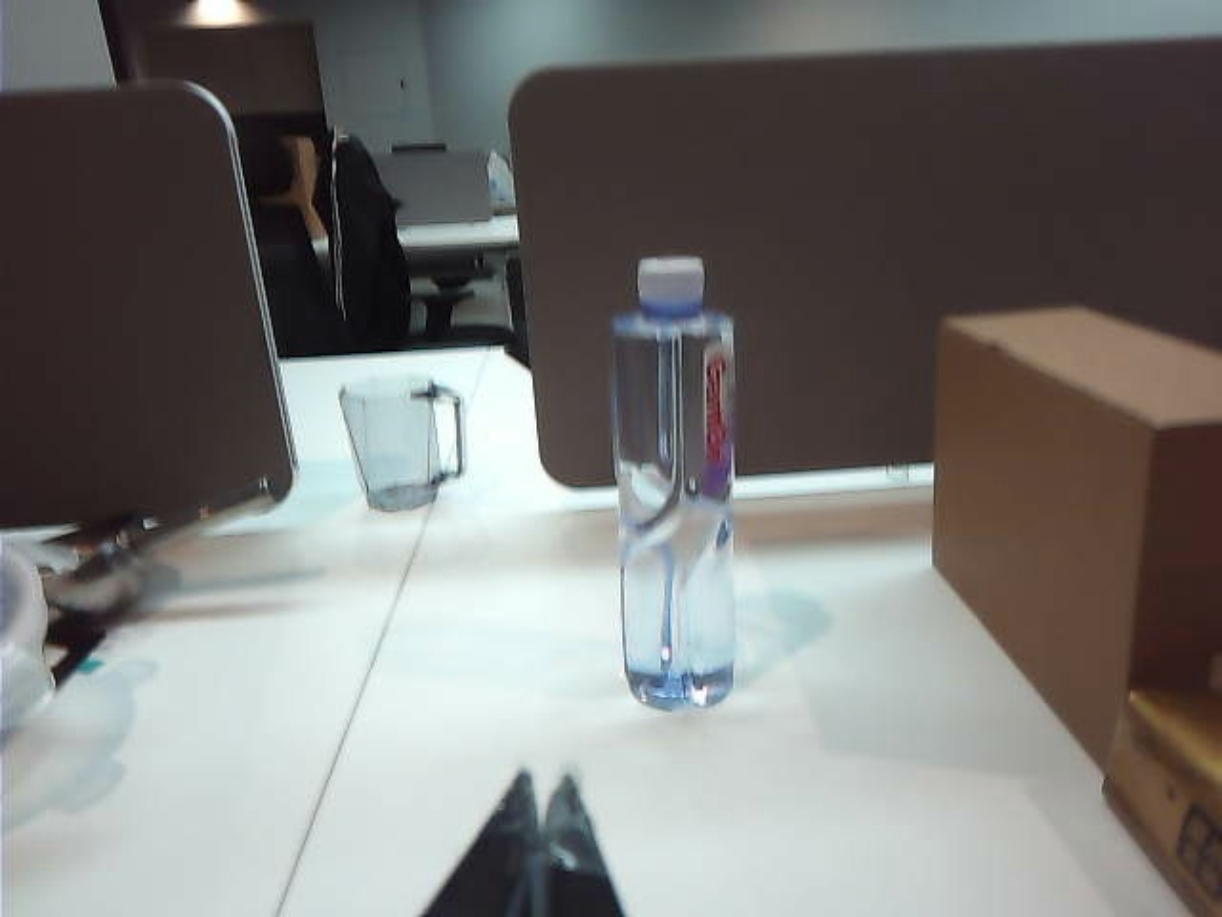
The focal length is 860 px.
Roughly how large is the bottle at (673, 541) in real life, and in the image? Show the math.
Physical span: about 24.0 cm
Edges: (672, 258), (675, 707)
Span in the image = sqrt((675 - 672)^2 + (707 - 258)^2) = 449 px
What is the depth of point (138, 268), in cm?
64.7
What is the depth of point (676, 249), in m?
0.67
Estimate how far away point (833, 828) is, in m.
0.39
